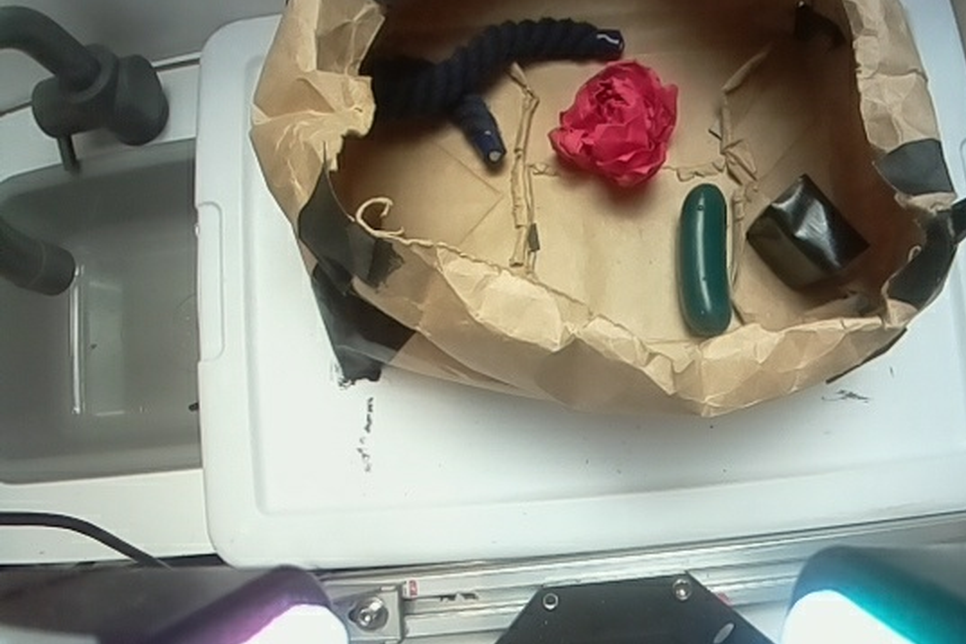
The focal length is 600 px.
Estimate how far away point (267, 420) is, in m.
0.296
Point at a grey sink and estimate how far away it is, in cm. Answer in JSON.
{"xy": [90, 349], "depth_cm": 32.6}
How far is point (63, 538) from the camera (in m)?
0.303
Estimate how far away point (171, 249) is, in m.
0.327
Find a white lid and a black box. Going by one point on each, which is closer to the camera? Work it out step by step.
White lid: at (592, 475), depth ≈ 29.1 cm
Black box: at (810, 232), depth ≈ 24.9 cm
Comparison: 24.9 < 29.1
Answer: black box
